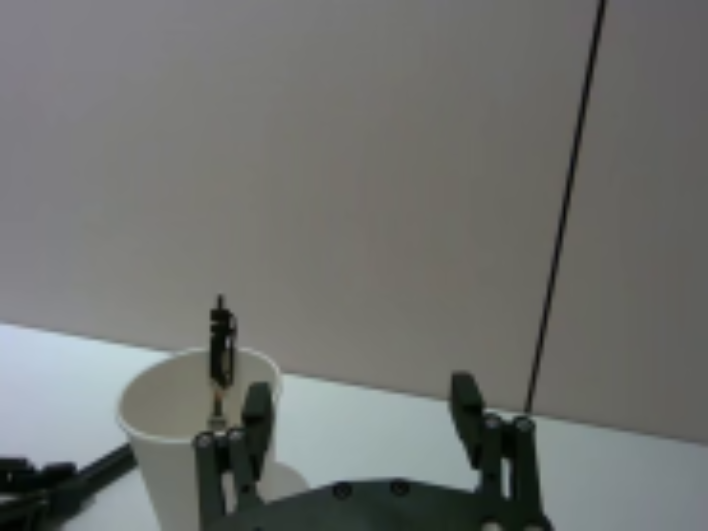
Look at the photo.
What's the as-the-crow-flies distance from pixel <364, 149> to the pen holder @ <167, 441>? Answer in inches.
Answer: 10 inches
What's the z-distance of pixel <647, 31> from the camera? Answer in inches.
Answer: 11 inches
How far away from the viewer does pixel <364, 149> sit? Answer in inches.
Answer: 14 inches
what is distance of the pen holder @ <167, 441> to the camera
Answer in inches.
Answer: 8 inches
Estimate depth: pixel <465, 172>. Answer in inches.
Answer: 13 inches
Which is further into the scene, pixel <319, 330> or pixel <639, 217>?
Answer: Pixel <319, 330>
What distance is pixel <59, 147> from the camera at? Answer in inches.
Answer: 17 inches
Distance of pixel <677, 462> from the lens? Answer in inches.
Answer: 14 inches
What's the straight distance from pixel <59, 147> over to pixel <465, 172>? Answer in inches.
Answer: 16 inches
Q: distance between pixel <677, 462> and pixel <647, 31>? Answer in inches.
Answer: 13 inches
